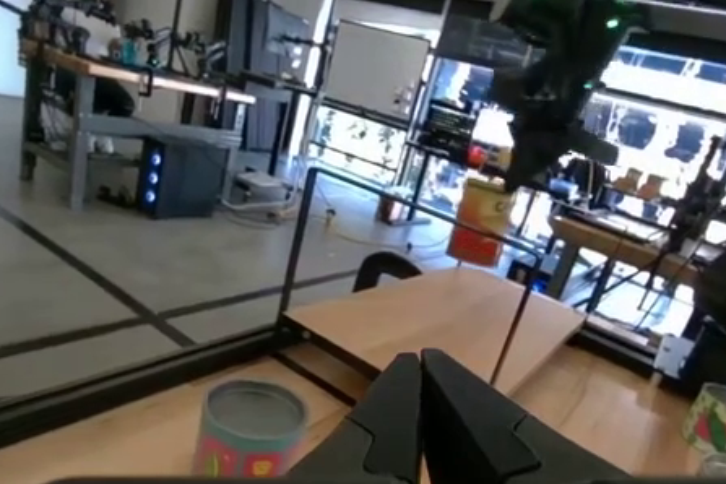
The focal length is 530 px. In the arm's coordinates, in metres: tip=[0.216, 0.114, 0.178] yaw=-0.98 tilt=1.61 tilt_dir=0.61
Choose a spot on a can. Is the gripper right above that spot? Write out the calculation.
Can: at (254, 413)
Spot straight below the gripper: below the image
Offset right in the image ≈ -0.046 m
Offset up in the image ≈ 0.188 m
Image right, in the arm's axes = (cos(yaw), sin(yaw)) = (cos(-0.98), sin(-0.98)) = (0.557, -0.830)
Image up, in the arm's axes = (-sin(yaw), cos(yaw)) = (0.830, 0.557)
Move = offset right × image right + offset up × image up = -0.046 × (0.557, -0.830) + 0.188 × (0.830, 0.557) = (0.130, 0.143) m
New position = tip + move = (0.216, 0.114) + (0.130, 0.143) = (0.346, 0.257) m
Length of the move = √(0.130² + 0.143²) = 0.193 m
Lined up (within 0.02 m)? 0.193 ≥ 0.02, so no
